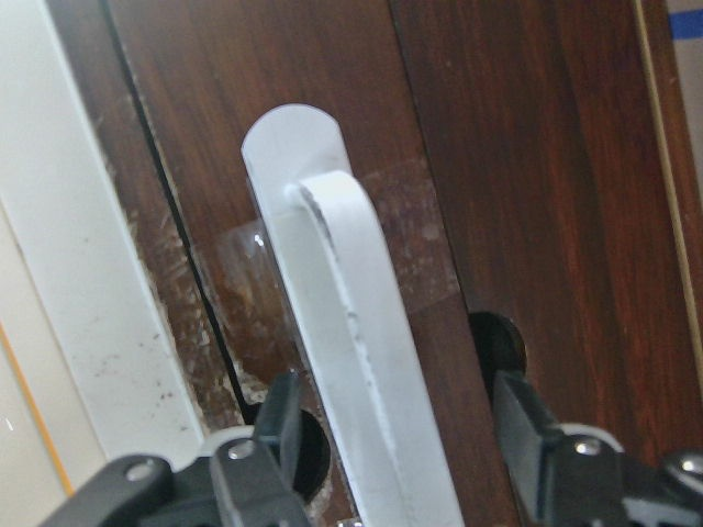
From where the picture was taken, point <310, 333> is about 153 millimetres away.
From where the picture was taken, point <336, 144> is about 153 millimetres away.
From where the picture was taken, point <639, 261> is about 199 millimetres away.
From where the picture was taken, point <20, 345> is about 140 millimetres away.
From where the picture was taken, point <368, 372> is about 129 millimetres away.
